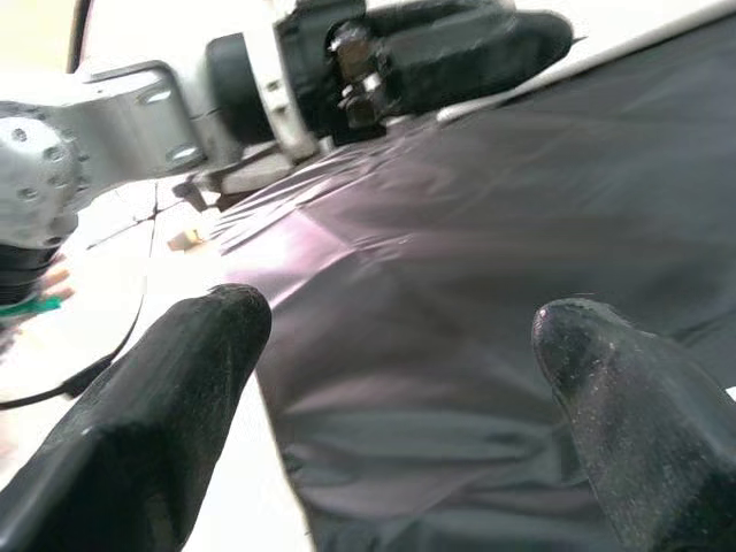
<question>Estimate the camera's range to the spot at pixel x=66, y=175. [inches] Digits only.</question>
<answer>7.4</answer>
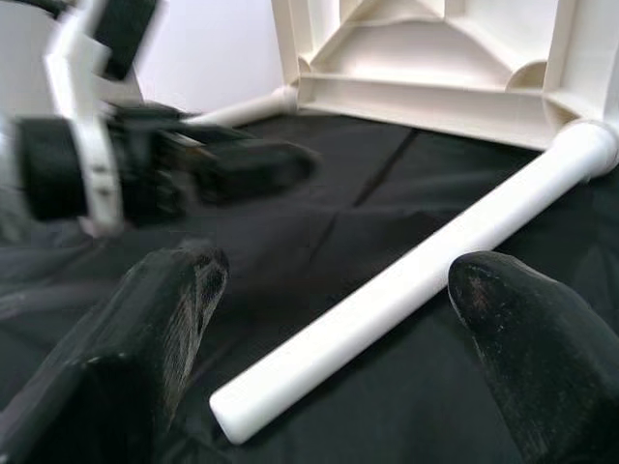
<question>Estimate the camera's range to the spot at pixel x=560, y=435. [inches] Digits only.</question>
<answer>2.5</answer>
